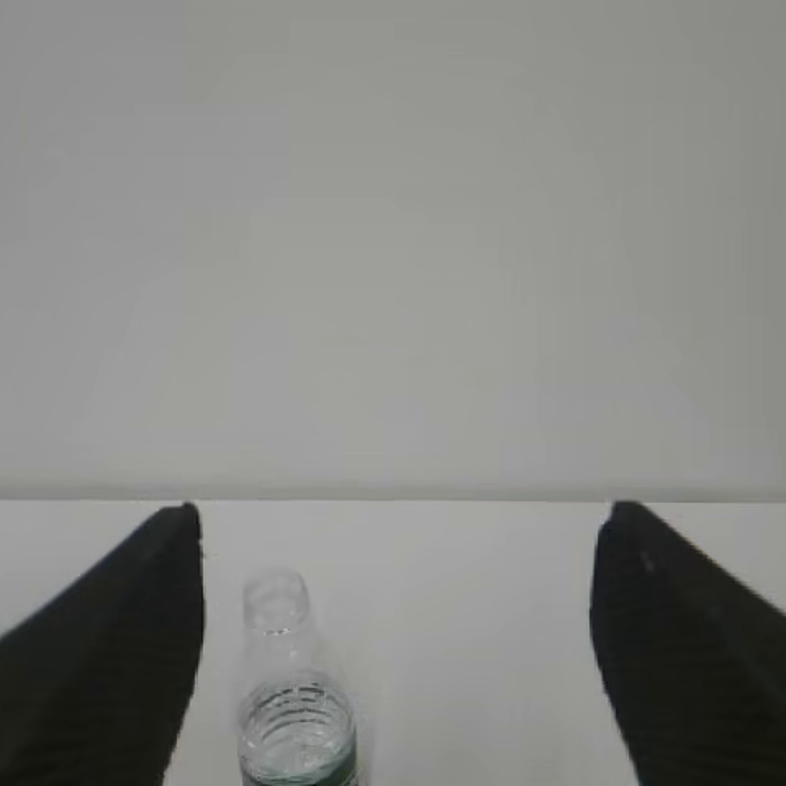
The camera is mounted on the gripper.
To line up with the bottle at (289, 706), the gripper must shift left.
Only counting the approach direction, the bottle at (289, 706) is forward of the fingertip plane by 7 in.
Aligning the fingers with the bottle at (289, 706), as seen in the wrist camera, takes a vertical move of 9 in down.
